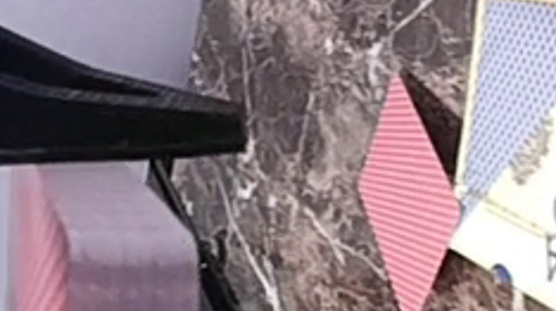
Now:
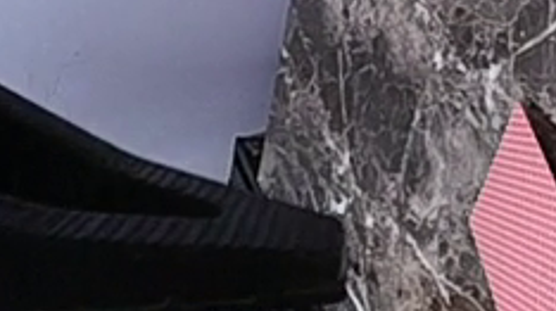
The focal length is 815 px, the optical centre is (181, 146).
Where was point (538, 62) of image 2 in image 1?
[412, 37]
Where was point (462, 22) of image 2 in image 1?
[348, 9]
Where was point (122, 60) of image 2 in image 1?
hidden
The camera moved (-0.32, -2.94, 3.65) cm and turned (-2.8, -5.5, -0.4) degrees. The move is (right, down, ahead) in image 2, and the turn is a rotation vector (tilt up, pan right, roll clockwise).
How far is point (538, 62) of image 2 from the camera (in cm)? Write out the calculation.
Match in image 1: (412, 37)
Lens distortion: too large to triangulate
Depth by eye ≈ 27.3 cm
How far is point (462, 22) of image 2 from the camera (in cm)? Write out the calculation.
Match in image 1: (348, 9)
Lens distortion: too large to triangulate
Depth by eye ≈ 32.4 cm
